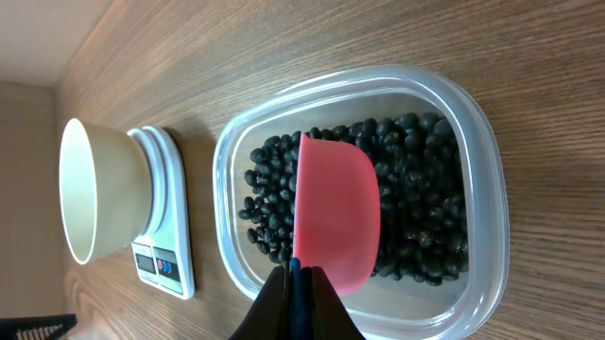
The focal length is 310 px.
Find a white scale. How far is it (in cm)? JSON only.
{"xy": [161, 246], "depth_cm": 38.8}
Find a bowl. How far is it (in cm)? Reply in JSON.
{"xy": [404, 310], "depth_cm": 19.0}
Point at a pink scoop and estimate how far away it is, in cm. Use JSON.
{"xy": [337, 216], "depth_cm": 12.1}
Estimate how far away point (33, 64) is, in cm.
76.5
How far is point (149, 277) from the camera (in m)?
0.432
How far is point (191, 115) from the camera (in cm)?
36.6
